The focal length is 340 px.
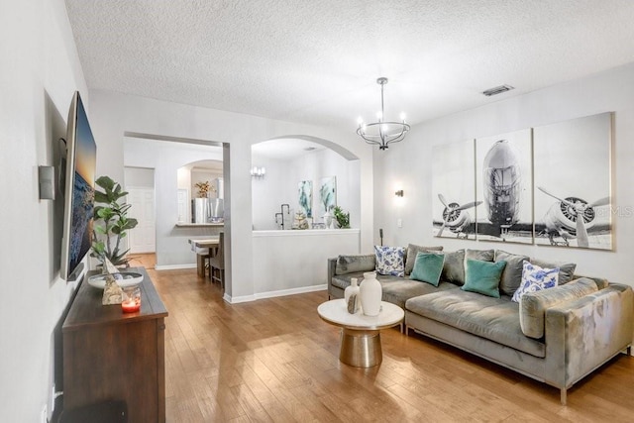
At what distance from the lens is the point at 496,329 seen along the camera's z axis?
2779 millimetres

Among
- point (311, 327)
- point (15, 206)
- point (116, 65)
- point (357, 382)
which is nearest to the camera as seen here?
point (15, 206)

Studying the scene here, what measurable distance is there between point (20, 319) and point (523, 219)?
4.44 meters

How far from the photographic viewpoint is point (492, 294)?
3535 mm

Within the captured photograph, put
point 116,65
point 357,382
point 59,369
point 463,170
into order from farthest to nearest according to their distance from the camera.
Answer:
1. point 463,170
2. point 116,65
3. point 357,382
4. point 59,369

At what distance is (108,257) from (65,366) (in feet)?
4.47

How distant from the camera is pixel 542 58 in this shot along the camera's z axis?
3.08 m

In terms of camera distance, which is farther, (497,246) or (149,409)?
(497,246)

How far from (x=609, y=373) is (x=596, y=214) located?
1473 millimetres

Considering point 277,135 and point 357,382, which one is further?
point 277,135

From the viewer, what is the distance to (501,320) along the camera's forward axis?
285cm

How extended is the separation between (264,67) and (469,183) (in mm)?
3026

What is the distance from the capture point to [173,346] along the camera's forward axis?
3.37 metres

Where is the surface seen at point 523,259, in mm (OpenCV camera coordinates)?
(2141, 493, 3529)

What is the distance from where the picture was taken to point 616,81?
3.28 metres

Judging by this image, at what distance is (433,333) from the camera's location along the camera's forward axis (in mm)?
3361

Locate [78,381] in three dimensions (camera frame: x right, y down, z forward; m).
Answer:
(-1.23, 0.88, 1.76)

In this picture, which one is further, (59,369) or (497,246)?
(497,246)

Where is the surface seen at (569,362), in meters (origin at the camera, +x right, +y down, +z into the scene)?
(1.75, 1.05, 2.37)

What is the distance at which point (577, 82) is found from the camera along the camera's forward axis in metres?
3.54

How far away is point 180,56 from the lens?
305cm

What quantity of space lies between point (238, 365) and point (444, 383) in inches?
66.6

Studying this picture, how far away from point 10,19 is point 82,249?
1.44 metres
